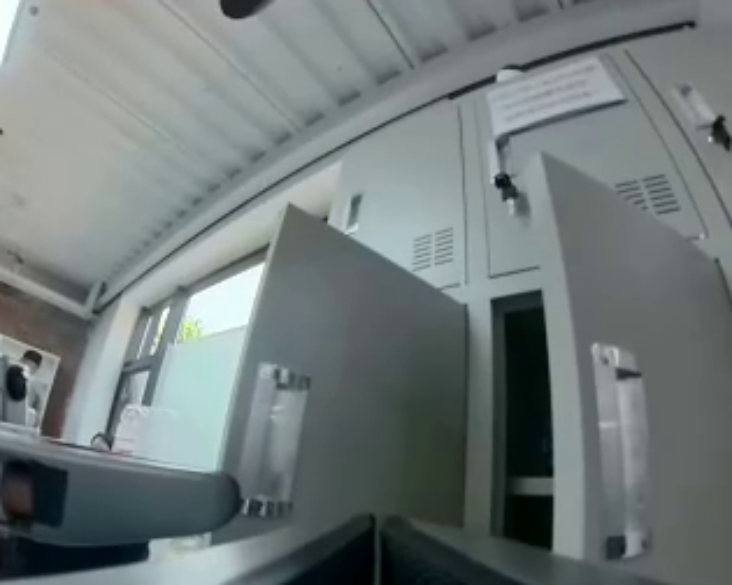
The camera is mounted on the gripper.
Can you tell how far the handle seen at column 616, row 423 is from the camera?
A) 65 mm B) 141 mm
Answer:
B) 141 mm
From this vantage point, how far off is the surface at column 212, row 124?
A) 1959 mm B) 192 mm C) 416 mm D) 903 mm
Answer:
A) 1959 mm
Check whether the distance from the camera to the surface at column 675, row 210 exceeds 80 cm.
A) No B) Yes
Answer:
A) No
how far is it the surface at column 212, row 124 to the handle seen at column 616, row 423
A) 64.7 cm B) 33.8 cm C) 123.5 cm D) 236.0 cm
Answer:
D) 236.0 cm
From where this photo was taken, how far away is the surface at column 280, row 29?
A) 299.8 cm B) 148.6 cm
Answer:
B) 148.6 cm
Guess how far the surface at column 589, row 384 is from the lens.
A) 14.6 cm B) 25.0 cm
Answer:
A) 14.6 cm
